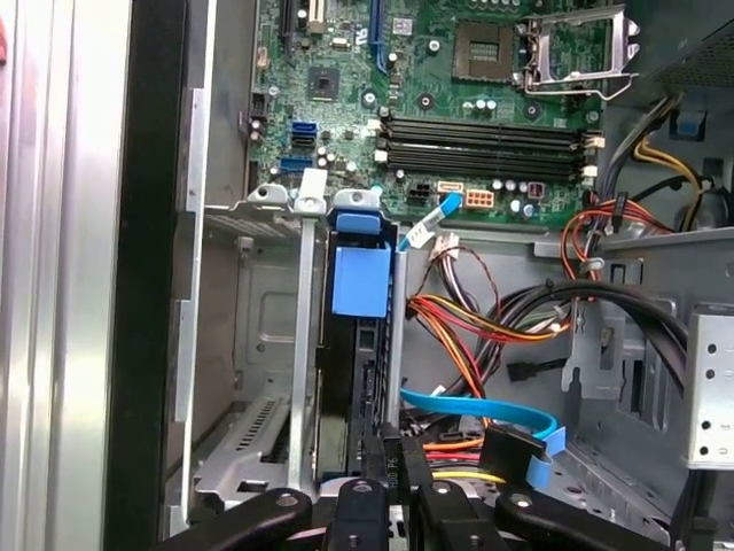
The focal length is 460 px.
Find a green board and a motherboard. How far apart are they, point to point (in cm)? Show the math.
Green board: at (414, 22), depth ≈ 31.8 cm
Motherboard: at (396, 96), depth ≈ 31.7 cm
Difference across the image ≈ 5.5 cm
Depth difference = 31.8 - 31.7 = 0.1 cm
Total distance = √(difference across the image² + depth difference²) = √(5.5² + 0.1²) = 5.5 cm
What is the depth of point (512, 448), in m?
0.13
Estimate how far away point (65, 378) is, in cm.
32.9
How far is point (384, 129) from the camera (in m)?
0.30
